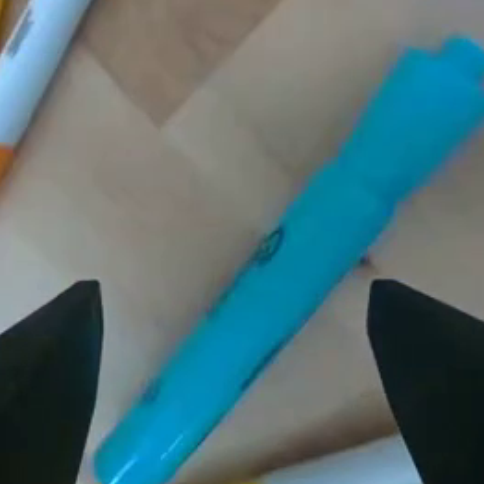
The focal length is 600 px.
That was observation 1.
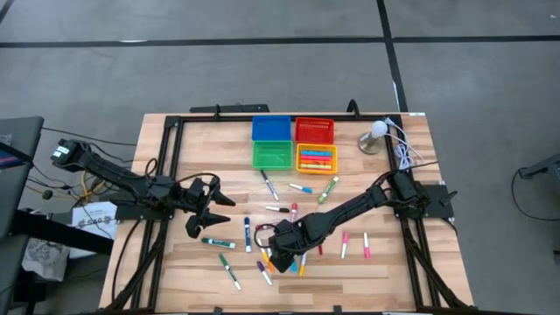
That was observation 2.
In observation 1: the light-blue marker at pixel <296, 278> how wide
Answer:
That'd be about 0.016 m.
